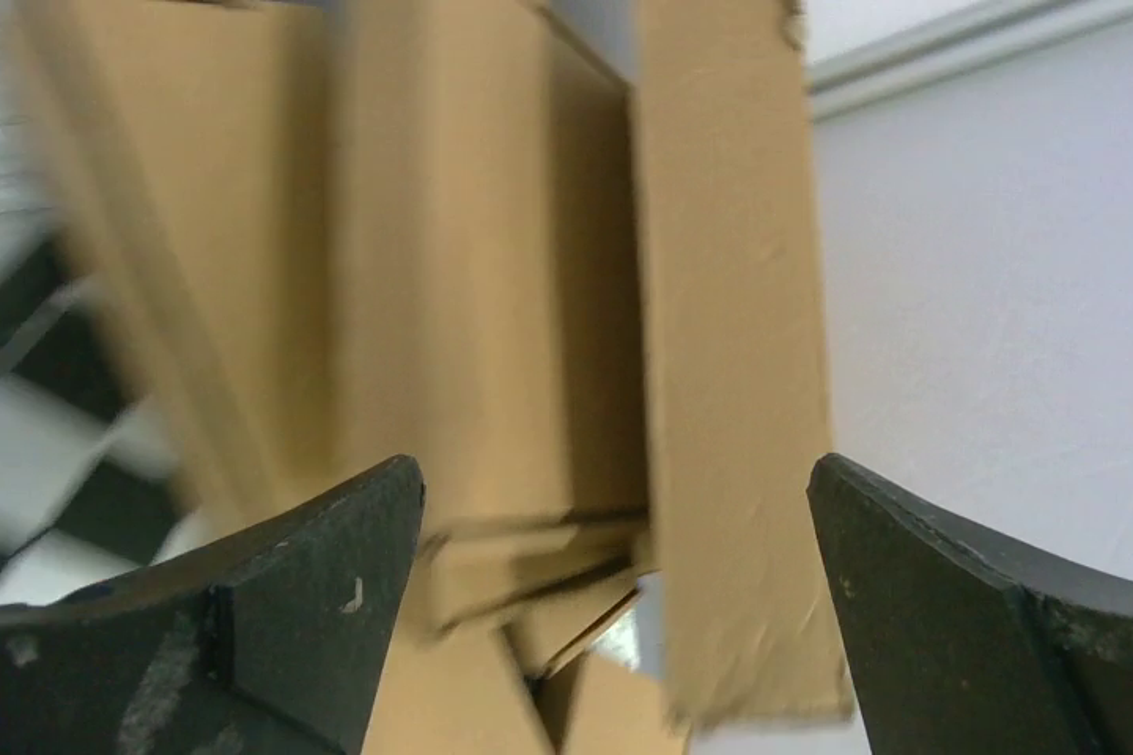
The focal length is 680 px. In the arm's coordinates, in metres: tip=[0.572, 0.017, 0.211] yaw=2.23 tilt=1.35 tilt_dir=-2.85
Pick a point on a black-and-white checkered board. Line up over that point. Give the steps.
Black-and-white checkered board: pixel (63, 515)
Spot straight below the gripper: (209, 510)
Offset right in the image ≈ -0.041 m
Offset up in the image ≈ -0.005 m
Image right, in the arm's axes = (cos(yaw), sin(yaw)) = (cos(2.23), sin(2.23)) = (-0.612, 0.790)
Image up, in the arm's axes = (-sin(yaw), cos(yaw)) = (-0.790, -0.612)
Move = offset right × image right + offset up × image up = -0.041 × (-0.612, 0.790) + (-0.005) × (-0.790, -0.612) = (0.029, -0.029) m
Goal = tip + move = (0.572, 0.017) + (0.029, -0.029) = (0.601, -0.012) m
Distance to move = √(0.029² + (-0.029)²) = 0.041 m
Lined up before the move (within 0.02 m)? 0.041 ≥ 0.02, so no
